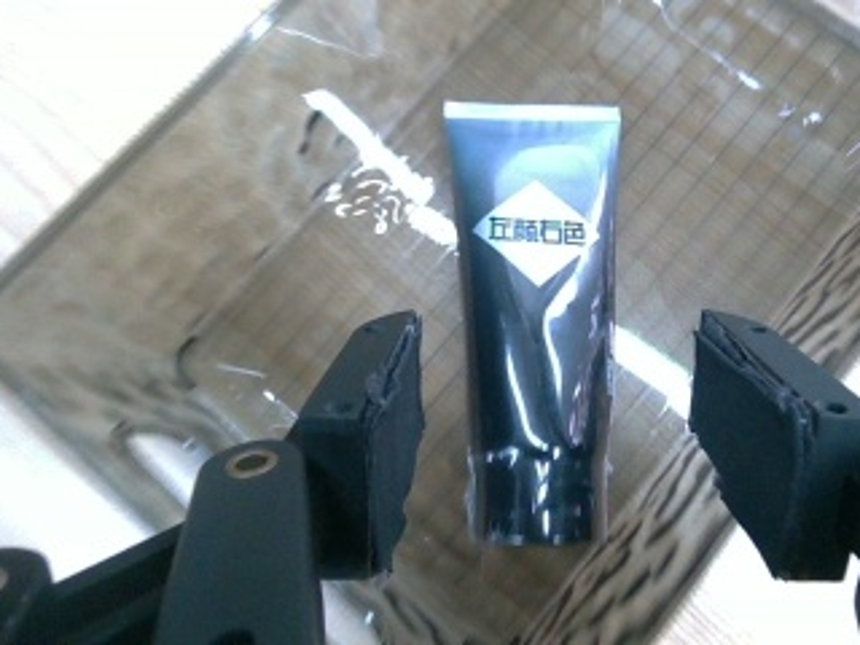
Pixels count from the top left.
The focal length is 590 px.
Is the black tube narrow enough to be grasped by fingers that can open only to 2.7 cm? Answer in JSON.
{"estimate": false}
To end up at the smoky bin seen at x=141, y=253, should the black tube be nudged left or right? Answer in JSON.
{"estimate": "left"}
